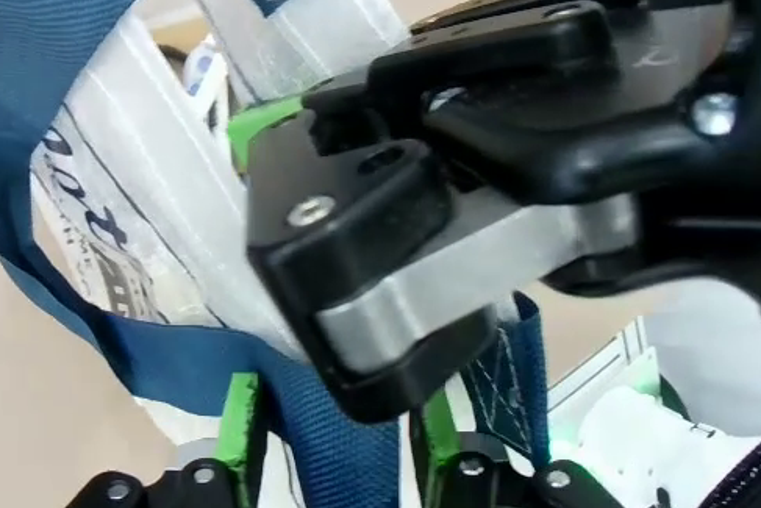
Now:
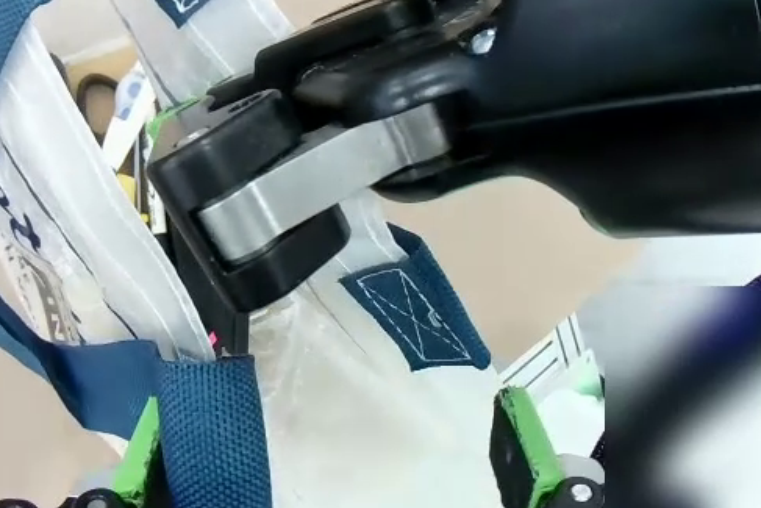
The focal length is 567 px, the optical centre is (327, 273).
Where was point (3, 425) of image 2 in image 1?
[54, 404]
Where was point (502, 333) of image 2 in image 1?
[570, 331]
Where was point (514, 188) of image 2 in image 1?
hidden
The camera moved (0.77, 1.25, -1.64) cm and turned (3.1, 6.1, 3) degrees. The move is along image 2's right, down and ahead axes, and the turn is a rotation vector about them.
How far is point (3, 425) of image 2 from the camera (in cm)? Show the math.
Same point in image 1: (54, 404)
Lens distortion: too large to triangulate
Depth ≈ 33.5 cm
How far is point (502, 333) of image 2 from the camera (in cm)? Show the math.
Same point in image 1: (570, 331)
Lens distortion: too large to triangulate
Depth ≈ 52.1 cm
